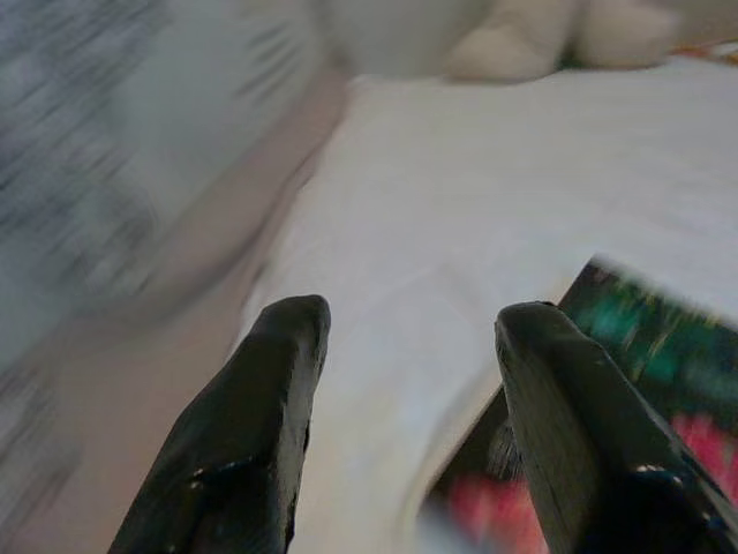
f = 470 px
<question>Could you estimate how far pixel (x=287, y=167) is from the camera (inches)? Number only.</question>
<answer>22.8</answer>
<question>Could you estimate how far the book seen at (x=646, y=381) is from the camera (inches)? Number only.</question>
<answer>9.5</answer>
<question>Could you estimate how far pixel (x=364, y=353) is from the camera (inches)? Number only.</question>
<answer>11.8</answer>
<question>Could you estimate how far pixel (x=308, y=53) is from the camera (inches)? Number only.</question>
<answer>32.3</answer>
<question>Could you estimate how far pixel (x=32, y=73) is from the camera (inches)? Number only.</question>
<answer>9.3</answer>
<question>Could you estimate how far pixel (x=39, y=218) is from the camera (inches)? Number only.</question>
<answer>8.8</answer>
